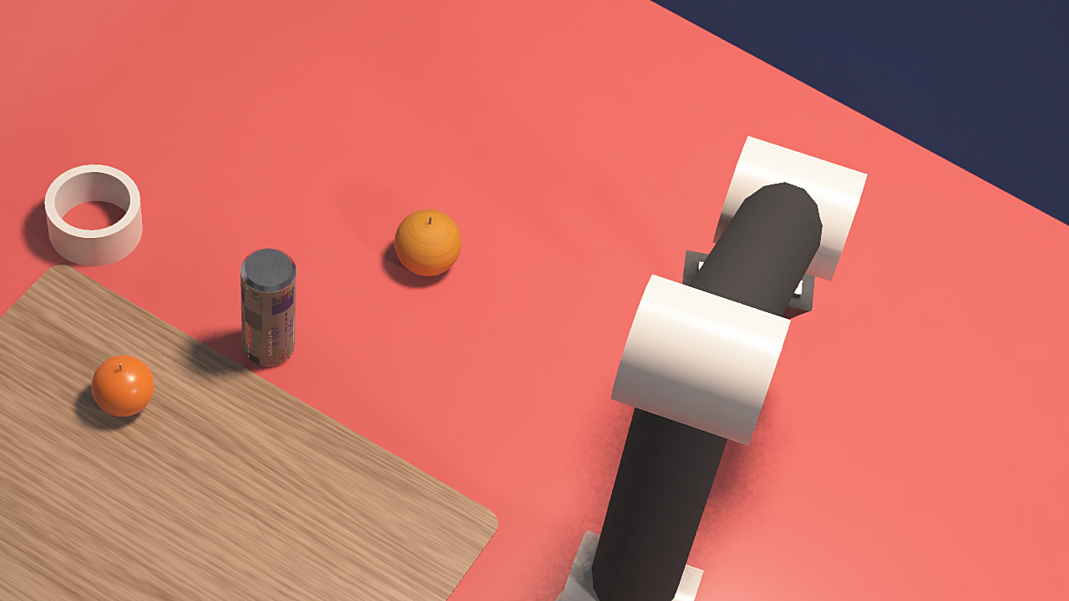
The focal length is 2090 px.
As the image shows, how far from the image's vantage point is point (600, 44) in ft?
7.87

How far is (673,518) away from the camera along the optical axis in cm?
169.9

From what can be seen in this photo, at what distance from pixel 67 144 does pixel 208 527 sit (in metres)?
0.50

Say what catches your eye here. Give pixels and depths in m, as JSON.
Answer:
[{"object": "can", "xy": [268, 306], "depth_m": 2.008}]

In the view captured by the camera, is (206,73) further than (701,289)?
Yes

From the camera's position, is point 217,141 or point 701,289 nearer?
point 701,289

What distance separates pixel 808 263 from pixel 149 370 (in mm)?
664

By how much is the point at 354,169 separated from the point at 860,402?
1.947 ft

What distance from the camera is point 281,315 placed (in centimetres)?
202.6

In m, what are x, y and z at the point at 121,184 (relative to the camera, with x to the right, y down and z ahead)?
(-0.426, -0.120, 2.156)

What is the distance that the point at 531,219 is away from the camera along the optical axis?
2.24 meters

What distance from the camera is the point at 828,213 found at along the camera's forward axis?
1.81m

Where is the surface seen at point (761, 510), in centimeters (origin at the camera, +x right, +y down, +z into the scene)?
(22.3, 20.6, 205.6)

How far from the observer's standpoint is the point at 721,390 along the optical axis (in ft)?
5.09

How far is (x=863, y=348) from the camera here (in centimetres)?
218.4

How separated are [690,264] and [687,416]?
448 millimetres

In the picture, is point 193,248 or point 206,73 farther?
point 206,73

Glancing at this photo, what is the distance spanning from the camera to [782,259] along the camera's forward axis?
1707 millimetres
